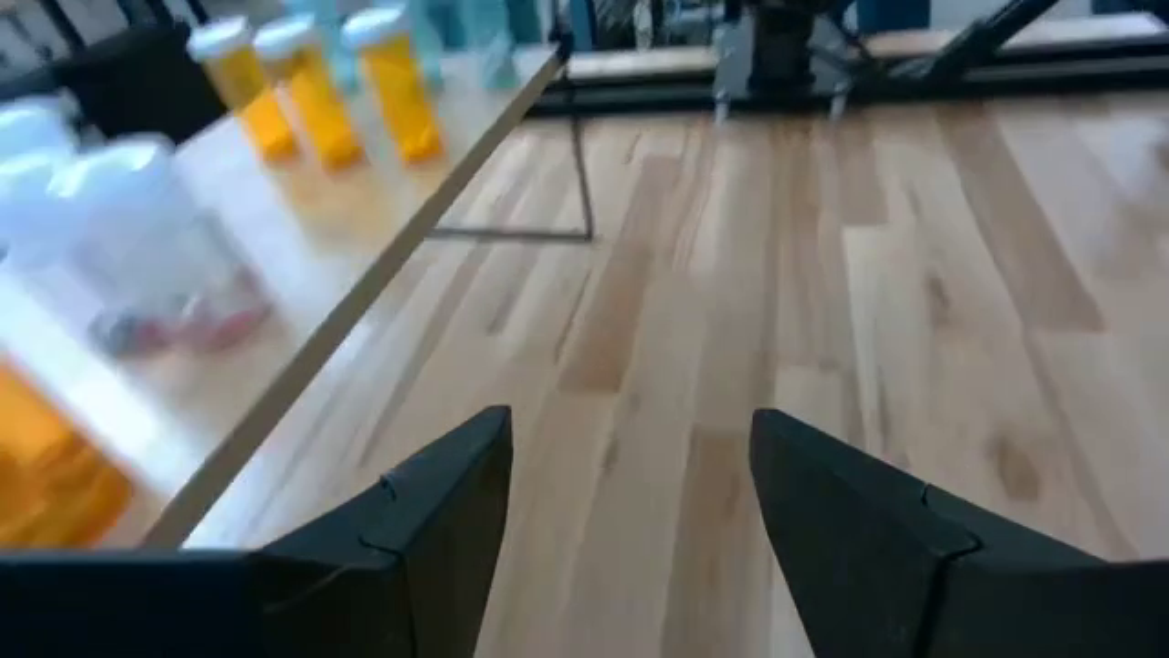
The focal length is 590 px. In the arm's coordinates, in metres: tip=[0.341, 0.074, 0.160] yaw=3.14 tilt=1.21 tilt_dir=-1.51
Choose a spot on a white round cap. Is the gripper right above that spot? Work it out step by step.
White round cap: pixel (285, 35)
Where the gripper would land: below the picture
Offset right in the picture ≈ -0.139 m
Offset up in the picture ≈ 0.213 m
Picture right, in the arm's axes = (cos(yaw), sin(yaw)) = (cos(3.14), sin(3.14)) = (-1.000, 0.002)
Picture up, in the arm's axes = (-sin(yaw), cos(yaw)) = (-0.002, -1.000)
Move = offset right * picture right + offset up * picture up = -0.139 * (-1.000, 0.002) + 0.213 * (-0.002, -1.000) = (0.139, -0.213) m
Target = tip + move = (0.341, 0.074) + (0.139, -0.213) = (0.480, -0.139) m
Distance to move = sqrt(0.139^2 + (-0.213)^2) = 0.254 m
Lined up (within 0.02 m)? 0.254 >= 0.02, so no
